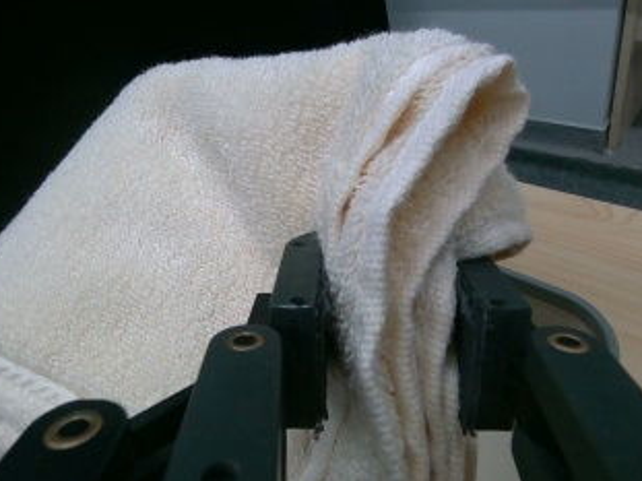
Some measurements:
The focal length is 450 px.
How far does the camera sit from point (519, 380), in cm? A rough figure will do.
7 cm.

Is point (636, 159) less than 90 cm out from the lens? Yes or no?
No

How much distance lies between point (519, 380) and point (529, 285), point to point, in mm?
Straight line: 187 mm.

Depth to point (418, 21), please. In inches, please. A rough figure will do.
Estimated at 53 in.

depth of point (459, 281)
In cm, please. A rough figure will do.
It's 9 cm away.

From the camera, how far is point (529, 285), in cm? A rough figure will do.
Around 24 cm.

